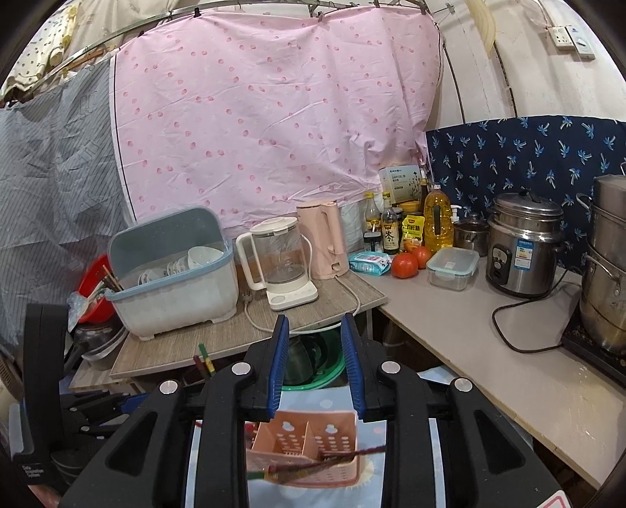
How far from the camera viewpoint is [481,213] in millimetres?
862

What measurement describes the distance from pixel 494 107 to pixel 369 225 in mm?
777

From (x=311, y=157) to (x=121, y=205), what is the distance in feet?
2.34

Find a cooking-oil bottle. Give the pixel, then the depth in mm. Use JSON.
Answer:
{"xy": [438, 219], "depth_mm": 741}

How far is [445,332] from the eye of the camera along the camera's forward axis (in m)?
0.48

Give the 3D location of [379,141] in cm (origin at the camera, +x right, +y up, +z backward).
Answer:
(27.5, 51.7, -91.7)

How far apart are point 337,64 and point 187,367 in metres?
1.19

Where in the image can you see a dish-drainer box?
[172, 274]

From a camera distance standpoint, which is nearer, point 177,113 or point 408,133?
point 177,113

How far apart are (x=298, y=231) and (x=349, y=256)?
0.31 metres

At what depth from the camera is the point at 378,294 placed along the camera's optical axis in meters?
0.64

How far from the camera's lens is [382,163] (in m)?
0.98

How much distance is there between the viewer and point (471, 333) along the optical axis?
1.457 ft

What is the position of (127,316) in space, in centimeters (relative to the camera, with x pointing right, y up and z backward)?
(-51.0, -14.6, -50.4)

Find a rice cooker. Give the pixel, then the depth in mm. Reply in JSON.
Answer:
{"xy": [520, 258], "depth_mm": 450}

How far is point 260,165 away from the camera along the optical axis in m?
0.77

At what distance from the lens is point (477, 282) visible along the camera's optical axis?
0.62 metres

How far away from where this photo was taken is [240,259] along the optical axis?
2.246 ft

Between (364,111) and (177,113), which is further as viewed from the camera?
(364,111)

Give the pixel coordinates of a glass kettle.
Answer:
(280, 266)

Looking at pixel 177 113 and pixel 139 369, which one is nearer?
pixel 139 369
